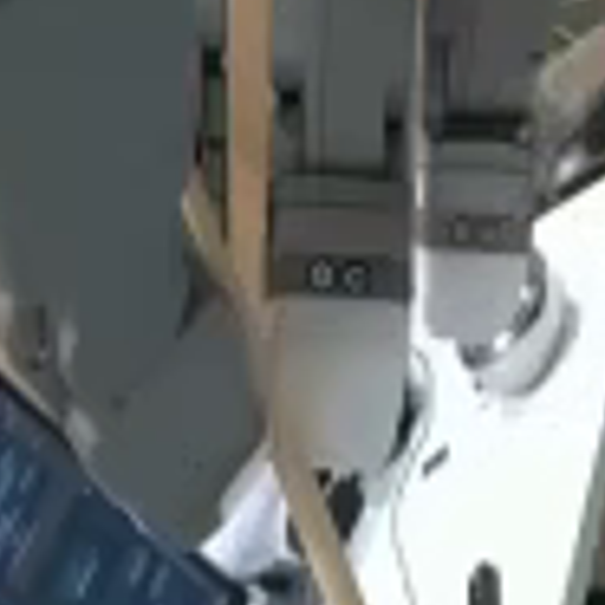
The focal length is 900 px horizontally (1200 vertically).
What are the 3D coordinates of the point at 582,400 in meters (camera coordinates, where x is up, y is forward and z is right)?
(-0.059, 0.750, 0.229)

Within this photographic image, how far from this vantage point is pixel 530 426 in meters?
0.798

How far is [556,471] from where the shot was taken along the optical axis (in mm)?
737

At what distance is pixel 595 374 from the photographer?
752mm

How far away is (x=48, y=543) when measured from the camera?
881 millimetres

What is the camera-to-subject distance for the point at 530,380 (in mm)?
814

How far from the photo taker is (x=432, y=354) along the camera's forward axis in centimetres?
103.6

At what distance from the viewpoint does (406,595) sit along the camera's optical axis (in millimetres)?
834

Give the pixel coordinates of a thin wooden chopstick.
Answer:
(328, 543)

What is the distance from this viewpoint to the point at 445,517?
33.41 inches

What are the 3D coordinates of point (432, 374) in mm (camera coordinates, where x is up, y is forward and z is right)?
(-57, 1012, 144)
